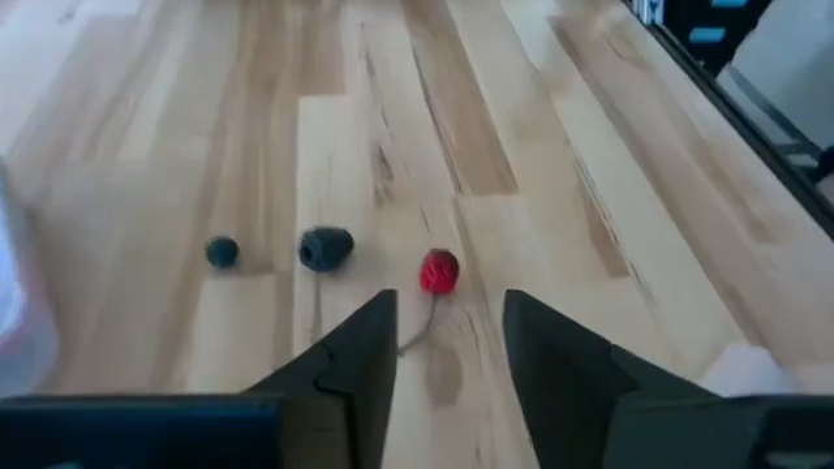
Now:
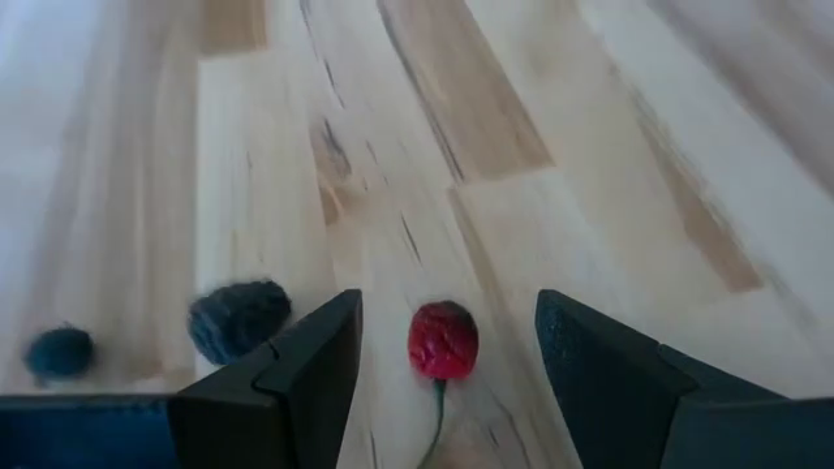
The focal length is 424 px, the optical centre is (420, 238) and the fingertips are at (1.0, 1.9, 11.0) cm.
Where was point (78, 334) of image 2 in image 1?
[233, 243]
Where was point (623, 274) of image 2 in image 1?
[549, 259]
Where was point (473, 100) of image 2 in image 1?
[475, 149]
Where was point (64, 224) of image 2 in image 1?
[214, 183]
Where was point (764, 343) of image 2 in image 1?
[621, 305]
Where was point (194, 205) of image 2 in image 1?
[295, 182]
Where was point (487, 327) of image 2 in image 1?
[464, 273]
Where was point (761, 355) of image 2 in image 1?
[618, 311]
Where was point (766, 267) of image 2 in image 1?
[633, 265]
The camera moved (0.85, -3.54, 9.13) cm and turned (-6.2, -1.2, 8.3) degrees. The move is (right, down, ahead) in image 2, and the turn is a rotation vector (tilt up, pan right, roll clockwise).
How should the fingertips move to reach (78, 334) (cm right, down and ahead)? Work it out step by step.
Same point in image 1: (233, 243)
Lens distortion: small
Corrected for the turn = (233, 243) rotated by (6.2, 1.2, -8.3) degrees = (243, 223)
Disparity in x = 243 - 78 = 165 px
Pixels from centre = 243 - 420 = -177 px
Depth = (focal length × move right - pixels from centre × move ahead) / disparity = (424 × 0.85 - (-177) × 9.13) / 165 = (360.4 - (-1616.01)) / 165 = 1976.41 / 165 = 12.0 cm
Right of the camera = (x - centre x) × depth / focal length = (78 - 420) × 12.0 / 424 = -9.7 cm
Down from the camera = (y - centre y) × depth / focal length = (334 - 238) × 12.0 / 424 = 2.7 cm
Offset = (right, down, depth) - fingertips = (-9.7, 2.7, 12.0) - (1.0, 1.9, 11.0) = (-10.7, 0.8, 1.0) cm
Is that point where the fingertips would close? no
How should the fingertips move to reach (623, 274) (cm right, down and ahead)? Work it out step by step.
Same point in image 1: (549, 259)
Lens distortion: small
Corrected for the turn = (549, 259) rotated by (6.2, 1.2, -8.3) degrees = (557, 194)
Disparity in y = 194 - 274 = -80 px
Pixels from centre = 194 - 238 = -44 px
Depth = (focal length × move down - pixels from centre × move ahead) / disparity = (424 × (-3.54) - (-44) × 9.13) / (-80) = (-1500.96 - (-401.72)) / (-80) = -1099.24 / (-80) = 13.7 cm
Right of the camera = (x - centre x) × depth / focal length = (623 - 420) × 13.7 / 424 = 6.6 cm
Down from the camera = (y - centre y) × depth / focal length = (274 - 238) × 13.7 / 424 = 1.2 cm
Offset = (right, down, depth) - fingertips = (6.6, 1.2, 13.7) - (1.0, 1.9, 11.0) = (5.6, -0.7, 2.7) cm
Is that point where the fingertips would close? no
